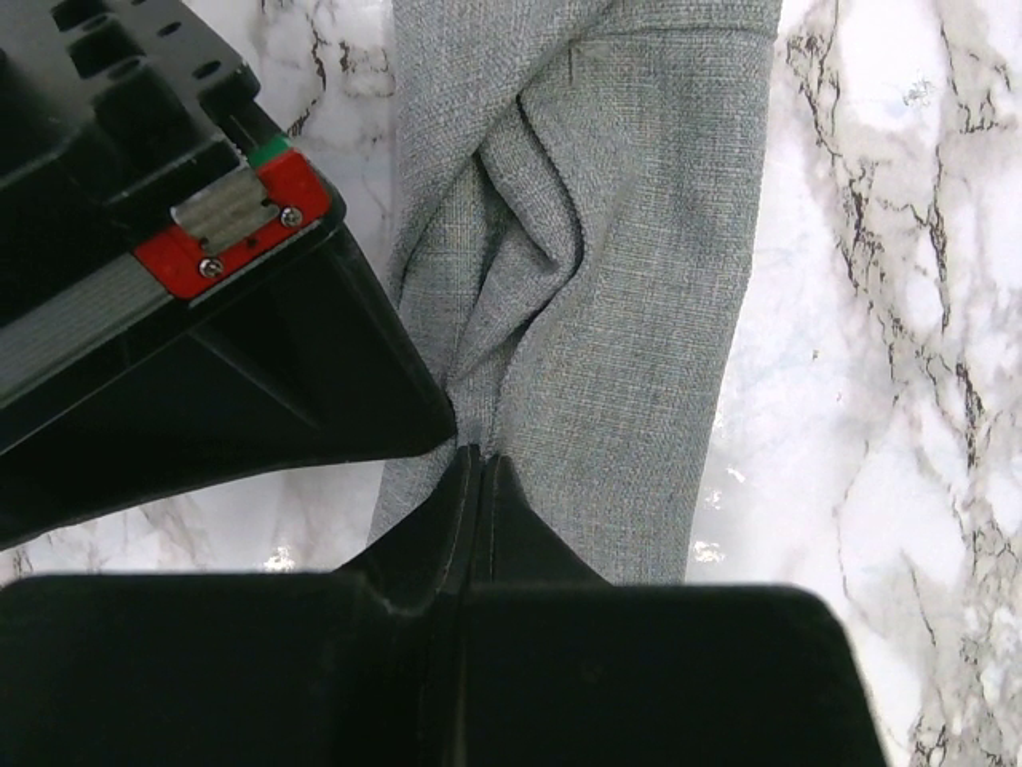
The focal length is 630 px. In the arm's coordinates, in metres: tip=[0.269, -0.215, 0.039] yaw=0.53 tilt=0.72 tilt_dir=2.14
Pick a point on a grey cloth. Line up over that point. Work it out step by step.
Grey cloth: at (580, 136)
Where the gripper would land: (495, 445)
Error right in the picture ≈ 0.021 m
Error up in the picture ≈ 0.078 m
Picture right, in the arm's axes = (cos(yaw), sin(yaw)) = (cos(0.53), sin(0.53)) = (0.863, 0.506)
Picture up, in the arm's axes = (-sin(yaw), cos(yaw)) = (-0.506, 0.863)
Move = error right × picture right + error up × picture up = 0.021 × (0.863, 0.506) + 0.078 × (-0.506, 0.863) = (-0.021, 0.078) m
Target = tip + move = (0.269, -0.215) + (-0.021, 0.078) = (0.248, -0.137) m
Length of the move = √((-0.021)² + 0.078²) = 0.081 m
Lined up before the move (within 0.02 m)? 0.081 ≥ 0.02, so no
